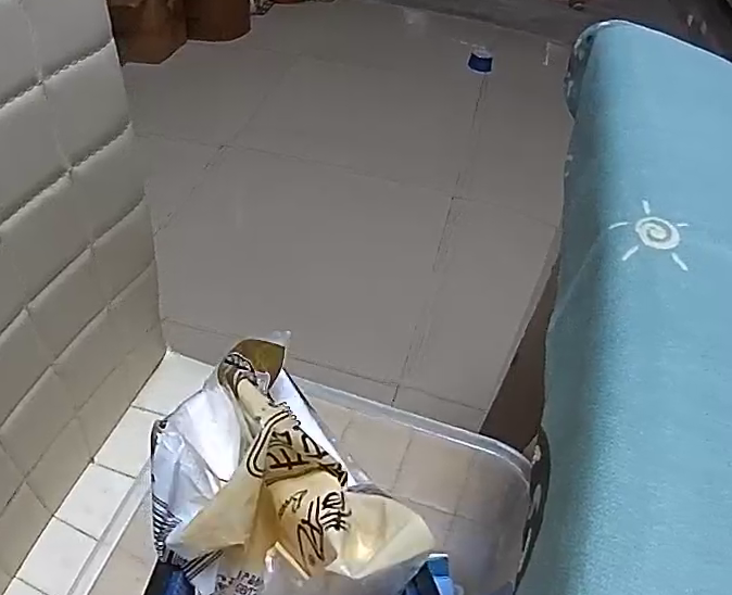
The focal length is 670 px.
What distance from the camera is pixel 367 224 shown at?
1.480m

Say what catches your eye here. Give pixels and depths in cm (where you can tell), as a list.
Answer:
- clear plastic bin (467, 454)
- crumpled yellow-and-white tissue wrapper (288, 524): 9.9 cm

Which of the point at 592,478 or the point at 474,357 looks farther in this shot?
the point at 474,357

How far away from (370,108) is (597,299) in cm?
165.2

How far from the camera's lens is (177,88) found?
1.858 metres

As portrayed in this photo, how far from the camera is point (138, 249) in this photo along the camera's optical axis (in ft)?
1.586

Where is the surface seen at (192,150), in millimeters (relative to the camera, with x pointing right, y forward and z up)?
(-429, 1631, 381)

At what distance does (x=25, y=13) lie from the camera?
30.9cm

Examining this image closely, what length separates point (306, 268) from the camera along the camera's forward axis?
1.368 metres

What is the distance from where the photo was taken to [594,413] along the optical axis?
0.240 meters

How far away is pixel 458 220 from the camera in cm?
152.6

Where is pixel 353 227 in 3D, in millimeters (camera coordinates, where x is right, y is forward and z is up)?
(-26, 1470, 155)

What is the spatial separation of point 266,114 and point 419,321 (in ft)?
2.698

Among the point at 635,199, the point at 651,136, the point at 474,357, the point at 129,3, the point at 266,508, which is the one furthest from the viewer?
the point at 129,3

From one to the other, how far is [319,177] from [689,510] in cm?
145.1

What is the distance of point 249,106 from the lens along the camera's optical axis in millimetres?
1801

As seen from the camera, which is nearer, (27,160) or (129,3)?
(27,160)

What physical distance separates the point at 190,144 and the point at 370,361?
0.812m
